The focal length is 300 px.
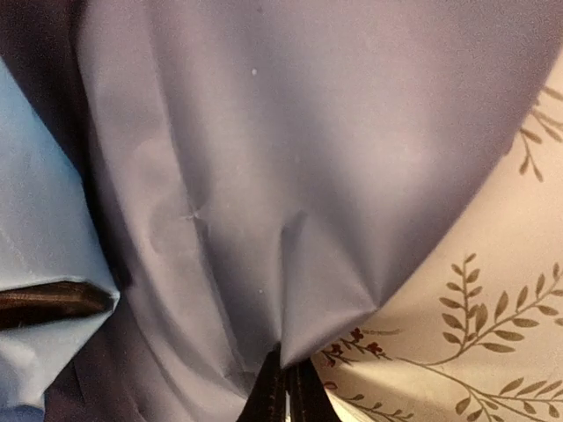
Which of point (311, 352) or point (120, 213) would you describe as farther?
point (120, 213)

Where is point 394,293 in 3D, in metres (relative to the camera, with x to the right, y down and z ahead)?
(0.028, 0.021, 0.070)

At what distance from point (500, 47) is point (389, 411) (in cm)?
10.2

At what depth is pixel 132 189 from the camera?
0.101 m

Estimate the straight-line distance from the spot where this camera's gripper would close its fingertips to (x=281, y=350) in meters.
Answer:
0.012

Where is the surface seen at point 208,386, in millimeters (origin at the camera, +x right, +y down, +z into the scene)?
(-32, 74, 108)

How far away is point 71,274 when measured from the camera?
0.267 ft

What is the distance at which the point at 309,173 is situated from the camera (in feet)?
0.245

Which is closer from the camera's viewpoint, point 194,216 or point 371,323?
point 371,323

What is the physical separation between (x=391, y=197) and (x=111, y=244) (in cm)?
11.2

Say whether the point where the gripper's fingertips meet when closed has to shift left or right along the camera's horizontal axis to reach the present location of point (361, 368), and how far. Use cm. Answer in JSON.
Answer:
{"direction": "right", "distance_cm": 2.2}

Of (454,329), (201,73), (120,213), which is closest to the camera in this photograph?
(454,329)

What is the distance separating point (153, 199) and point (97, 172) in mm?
35

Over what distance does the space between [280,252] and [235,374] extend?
2.21 inches

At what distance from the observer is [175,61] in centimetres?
8.7

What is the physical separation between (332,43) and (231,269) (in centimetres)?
7.1

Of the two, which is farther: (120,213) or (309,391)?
(120,213)

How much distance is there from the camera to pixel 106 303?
0.095m

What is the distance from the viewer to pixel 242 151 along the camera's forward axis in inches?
3.28

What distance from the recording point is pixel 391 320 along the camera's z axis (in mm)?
72

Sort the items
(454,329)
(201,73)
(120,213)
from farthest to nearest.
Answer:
(120,213), (201,73), (454,329)

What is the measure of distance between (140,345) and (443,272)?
0.133 m

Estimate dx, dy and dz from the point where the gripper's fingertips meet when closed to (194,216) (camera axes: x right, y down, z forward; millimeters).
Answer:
(-31, -50, 3)

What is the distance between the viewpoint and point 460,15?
0.046 metres

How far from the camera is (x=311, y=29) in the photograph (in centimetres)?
6.3

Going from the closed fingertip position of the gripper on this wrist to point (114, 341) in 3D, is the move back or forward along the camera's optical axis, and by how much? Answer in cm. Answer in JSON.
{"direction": "forward", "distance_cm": 3.1}

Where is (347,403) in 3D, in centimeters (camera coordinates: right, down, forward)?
(2.2, 6.6, 8.5)
